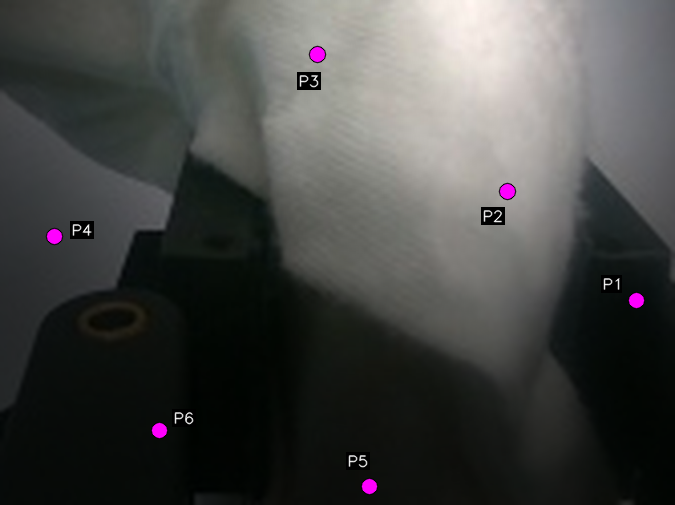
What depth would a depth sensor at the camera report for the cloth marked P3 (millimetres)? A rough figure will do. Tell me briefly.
It's about 87 mm away.
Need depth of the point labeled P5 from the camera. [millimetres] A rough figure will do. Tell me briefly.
That's 86 mm.
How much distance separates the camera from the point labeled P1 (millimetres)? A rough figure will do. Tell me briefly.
It's 86 mm away.
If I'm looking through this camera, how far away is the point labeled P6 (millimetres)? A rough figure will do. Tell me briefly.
62 mm from the camera.
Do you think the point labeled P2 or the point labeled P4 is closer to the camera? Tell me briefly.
That's the point labeled P2.
